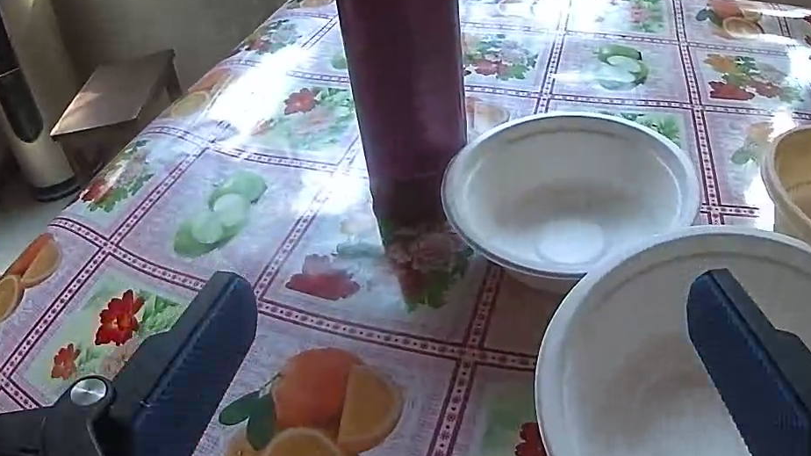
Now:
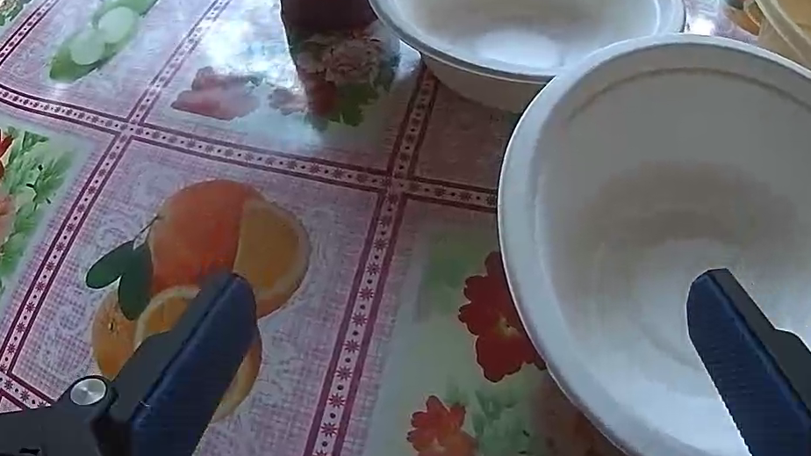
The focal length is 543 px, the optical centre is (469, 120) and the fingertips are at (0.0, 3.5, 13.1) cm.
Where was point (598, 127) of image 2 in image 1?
[624, 309]
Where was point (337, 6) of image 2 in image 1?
[421, 204]
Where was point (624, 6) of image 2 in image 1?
[658, 192]
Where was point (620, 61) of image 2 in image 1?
[641, 255]
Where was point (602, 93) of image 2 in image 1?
[627, 282]
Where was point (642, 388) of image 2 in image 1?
out of view
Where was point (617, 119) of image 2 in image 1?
[639, 300]
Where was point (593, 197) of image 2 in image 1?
[620, 363]
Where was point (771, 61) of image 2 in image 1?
[772, 235]
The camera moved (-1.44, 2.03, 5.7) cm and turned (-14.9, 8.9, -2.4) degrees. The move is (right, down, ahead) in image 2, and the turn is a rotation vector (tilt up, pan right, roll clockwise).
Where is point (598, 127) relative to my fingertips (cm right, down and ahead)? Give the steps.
In image 1: (624, 309)
Lens distortion: too large to triangulate
Depth ≈ 16.4 cm
Right of the camera = (x - centre x) · depth / focal length = (598 - 469) · 16.4 / 543 = 3.9 cm
Down from the camera = (y - centre y) · depth / focal length = (127 - 120) · 16.4 / 543 = 0.2 cm
Offset = (right, down, depth) - fingertips = (3.9, 0.2, 16.4) - (0.0, 3.5, 13.1) = (3.9, -3.3, 3.3) cm
Between the fingers? no
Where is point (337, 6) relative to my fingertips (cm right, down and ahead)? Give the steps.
In image 1: (421, 204)
Lens distortion: too large to triangulate
Depth ≈ 24.4 cm
Right of the camera ≈ -6.1 cm
Down from the camera ≈ -5.3 cm
Offset = (right, down, depth) - fingertips = (-6.1, -5.3, 24.4) - (0.0, 3.5, 13.1) = (-6.1, -8.8, 11.3) cm
Between the fingers? no
